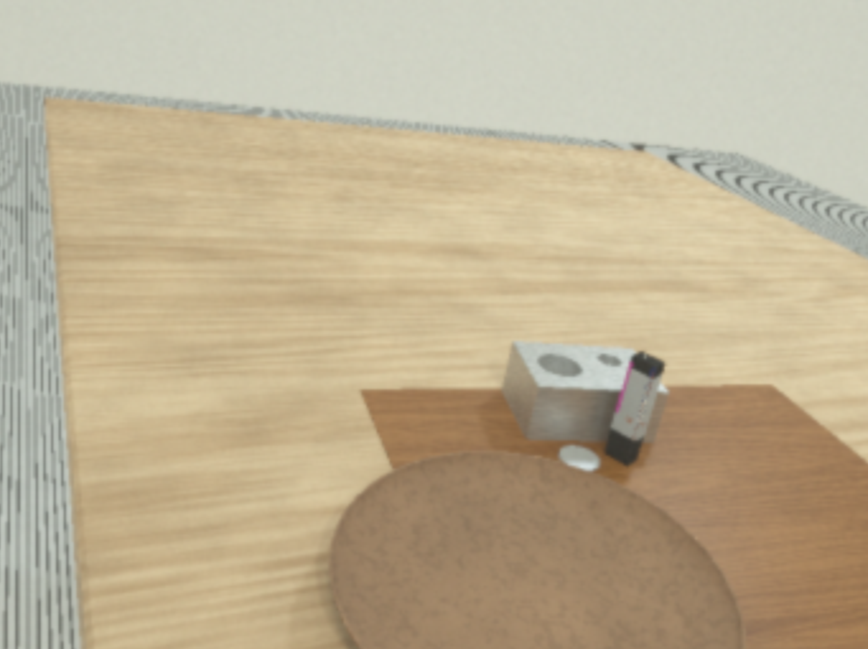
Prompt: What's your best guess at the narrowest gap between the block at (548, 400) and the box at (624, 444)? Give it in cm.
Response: 0.6

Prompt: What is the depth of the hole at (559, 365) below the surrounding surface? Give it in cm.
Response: 1.0

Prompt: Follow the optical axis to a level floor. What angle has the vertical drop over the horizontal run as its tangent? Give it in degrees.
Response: 24

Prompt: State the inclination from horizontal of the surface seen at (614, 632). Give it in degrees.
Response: 0

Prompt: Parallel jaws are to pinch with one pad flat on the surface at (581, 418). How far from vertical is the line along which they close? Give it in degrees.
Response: 90

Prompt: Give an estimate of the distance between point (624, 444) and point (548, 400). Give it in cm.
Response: 4.3

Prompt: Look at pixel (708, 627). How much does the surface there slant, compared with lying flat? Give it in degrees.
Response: 22

